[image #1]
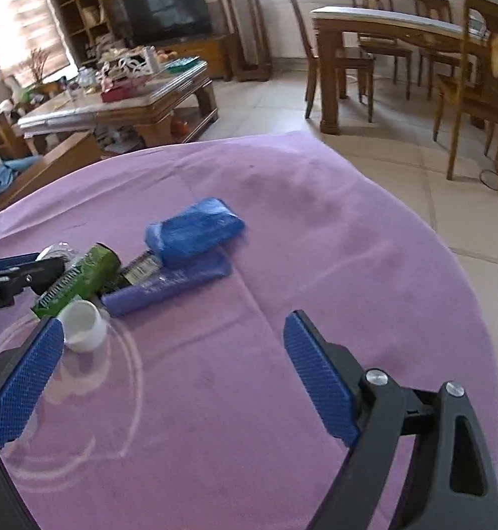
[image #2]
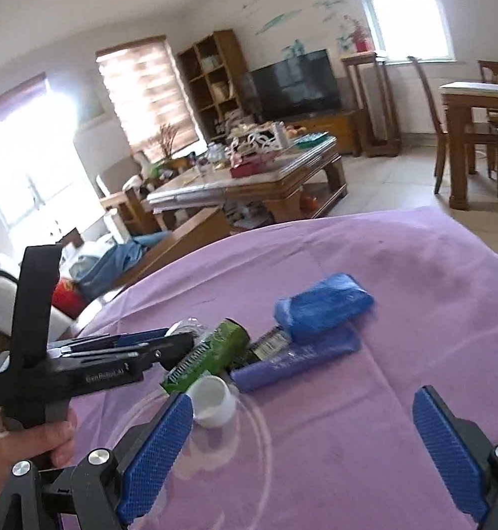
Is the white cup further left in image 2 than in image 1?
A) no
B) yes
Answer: A
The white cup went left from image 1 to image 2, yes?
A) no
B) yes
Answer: A
